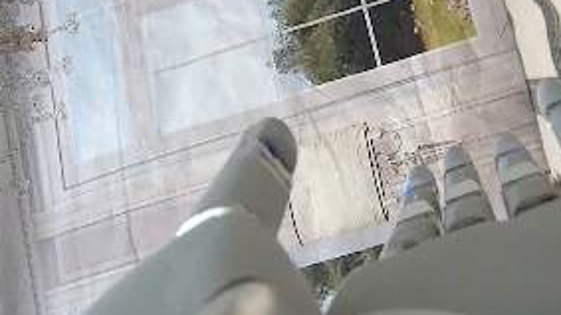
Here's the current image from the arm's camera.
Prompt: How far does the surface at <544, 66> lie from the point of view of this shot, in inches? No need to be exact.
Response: 14 inches.

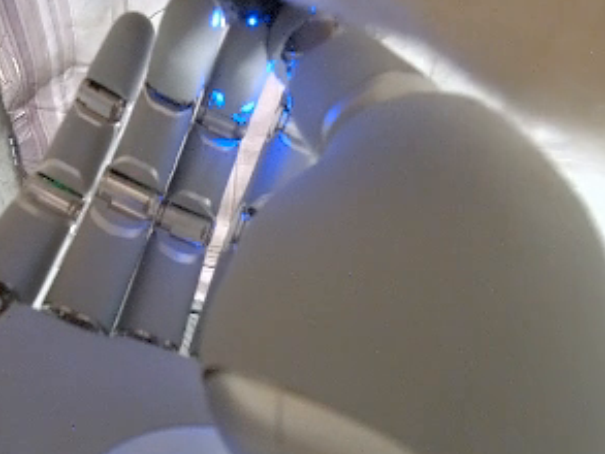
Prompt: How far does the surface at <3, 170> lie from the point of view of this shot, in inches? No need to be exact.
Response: 27 inches.

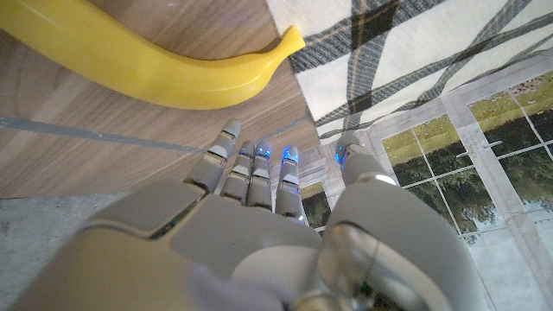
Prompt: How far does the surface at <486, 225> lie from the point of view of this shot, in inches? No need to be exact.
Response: 17 inches.

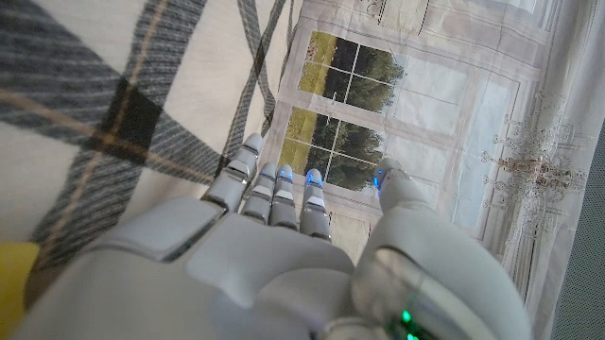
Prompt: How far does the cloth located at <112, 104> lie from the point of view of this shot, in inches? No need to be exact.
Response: 4 inches.

